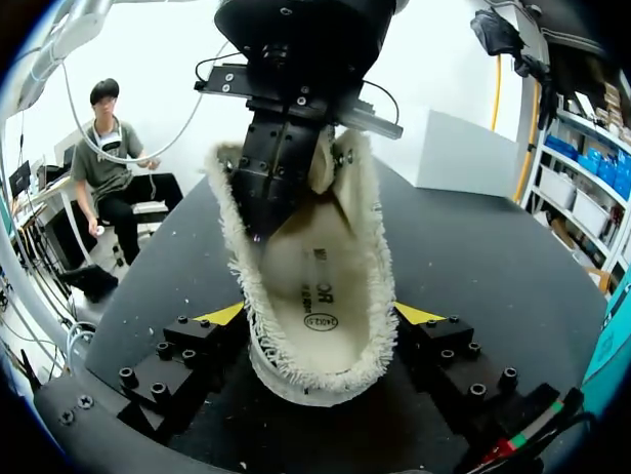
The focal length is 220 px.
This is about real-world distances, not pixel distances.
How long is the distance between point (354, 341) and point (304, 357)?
0.025m

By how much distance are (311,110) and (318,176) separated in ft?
0.151

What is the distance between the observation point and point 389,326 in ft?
0.278

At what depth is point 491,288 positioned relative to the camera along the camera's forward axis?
0.490 ft

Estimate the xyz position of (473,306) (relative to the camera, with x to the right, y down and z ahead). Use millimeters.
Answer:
(128, 58, 136)

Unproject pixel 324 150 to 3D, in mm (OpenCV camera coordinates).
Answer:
(5, -56, 133)

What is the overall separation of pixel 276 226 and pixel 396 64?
1.643 meters

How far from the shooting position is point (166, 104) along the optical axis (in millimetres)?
1076

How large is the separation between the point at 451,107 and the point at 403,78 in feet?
1.576

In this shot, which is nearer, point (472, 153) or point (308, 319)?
point (308, 319)

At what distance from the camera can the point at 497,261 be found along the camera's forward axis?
0.181m

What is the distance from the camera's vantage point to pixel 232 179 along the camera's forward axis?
12.5cm

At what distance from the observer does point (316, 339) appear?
0.308 feet

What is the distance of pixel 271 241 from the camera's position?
14.2 cm

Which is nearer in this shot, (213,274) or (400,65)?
(213,274)

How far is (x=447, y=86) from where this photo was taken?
3.773 ft

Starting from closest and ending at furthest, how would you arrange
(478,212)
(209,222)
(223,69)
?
(223,69), (209,222), (478,212)

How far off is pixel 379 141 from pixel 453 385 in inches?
20.83

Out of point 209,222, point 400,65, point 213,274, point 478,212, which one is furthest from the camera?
point 400,65

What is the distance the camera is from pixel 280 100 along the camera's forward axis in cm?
10.2

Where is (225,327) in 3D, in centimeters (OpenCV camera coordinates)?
(-3.8, 3.9, 8.1)

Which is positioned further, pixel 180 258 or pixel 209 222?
pixel 209 222

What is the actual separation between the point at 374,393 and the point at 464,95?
2031 millimetres
